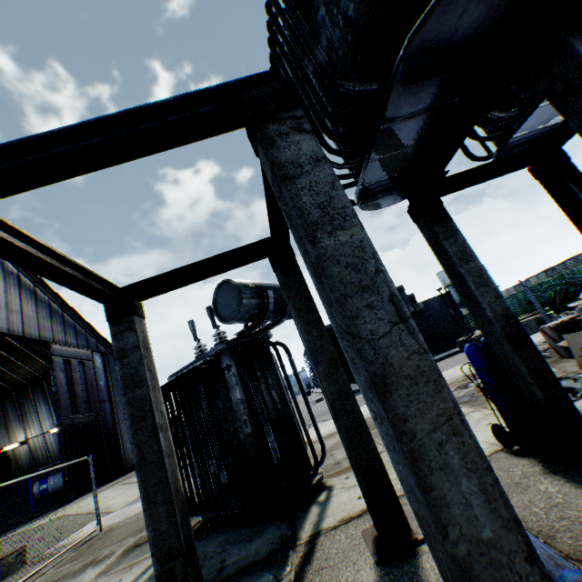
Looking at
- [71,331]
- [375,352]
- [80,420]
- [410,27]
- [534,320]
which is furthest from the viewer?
[71,331]

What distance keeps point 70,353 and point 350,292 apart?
91.1ft

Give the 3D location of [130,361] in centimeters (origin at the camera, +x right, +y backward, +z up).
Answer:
(-188, -340, -82)

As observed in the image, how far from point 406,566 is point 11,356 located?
34.6 meters

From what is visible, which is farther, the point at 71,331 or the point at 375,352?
the point at 71,331

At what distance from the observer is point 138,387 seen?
3311 millimetres

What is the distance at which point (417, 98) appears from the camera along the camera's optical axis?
9.38ft

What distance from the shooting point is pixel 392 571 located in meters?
2.52

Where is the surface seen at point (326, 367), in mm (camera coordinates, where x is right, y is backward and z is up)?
(405, -3369, -890)

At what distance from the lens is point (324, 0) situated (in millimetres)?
3439

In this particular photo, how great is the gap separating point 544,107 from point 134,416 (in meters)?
6.35

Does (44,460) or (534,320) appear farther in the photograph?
(44,460)

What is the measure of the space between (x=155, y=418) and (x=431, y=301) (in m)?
30.0

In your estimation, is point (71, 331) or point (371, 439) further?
point (71, 331)

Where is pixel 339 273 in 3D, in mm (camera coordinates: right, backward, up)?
(241, -1443, 88)

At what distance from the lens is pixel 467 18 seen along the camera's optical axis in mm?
2291

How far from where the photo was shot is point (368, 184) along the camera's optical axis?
3.93 metres

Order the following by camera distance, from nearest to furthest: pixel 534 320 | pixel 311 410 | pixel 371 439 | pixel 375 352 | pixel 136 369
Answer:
1. pixel 375 352
2. pixel 371 439
3. pixel 136 369
4. pixel 311 410
5. pixel 534 320

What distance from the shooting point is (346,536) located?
3328 millimetres

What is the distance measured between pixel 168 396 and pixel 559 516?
568cm

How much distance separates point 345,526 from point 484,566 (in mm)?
3108

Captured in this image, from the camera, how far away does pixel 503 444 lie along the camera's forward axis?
3.86 m

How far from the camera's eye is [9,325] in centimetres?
1834
